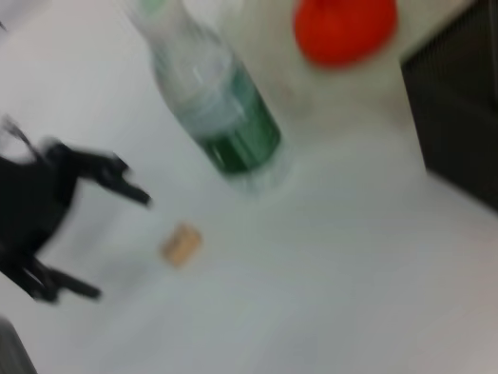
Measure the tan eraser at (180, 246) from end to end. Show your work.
True size ≈ 3.3 cm
Endpoints: (168, 262), (195, 228)
Size in the image = sqrt((195 - 168)^2 + (262 - 228)^2) = 43 px
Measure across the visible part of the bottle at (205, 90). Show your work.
True size ≈ 5.5 cm
Endpoints: (171, 110), (244, 68)
Size in the image = sqrt((244 - 171)^2 + (110 - 68)^2) = 84 px
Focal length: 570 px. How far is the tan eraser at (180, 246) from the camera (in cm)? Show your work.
Distance from the camera = focal length * true size / size in the image = 570 * 3.3 / 43 = 43.7 cm
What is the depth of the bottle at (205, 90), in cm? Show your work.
Distance from the camera = focal length * true size / size in the image = 570 * 5.5 / 84 = 37.3 cm
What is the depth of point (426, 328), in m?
0.348
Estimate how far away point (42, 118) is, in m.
0.627
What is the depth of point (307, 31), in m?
0.466
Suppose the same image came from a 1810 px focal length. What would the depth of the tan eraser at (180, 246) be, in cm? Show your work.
Distance from the camera = focal length * true size / size in the image = 1810 * 3.3 / 43 = 138.9 cm
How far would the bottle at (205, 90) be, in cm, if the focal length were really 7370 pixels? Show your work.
Distance from the camera = focal length * true size / size in the image = 7370 * 5.5 / 84 = 482.6 cm
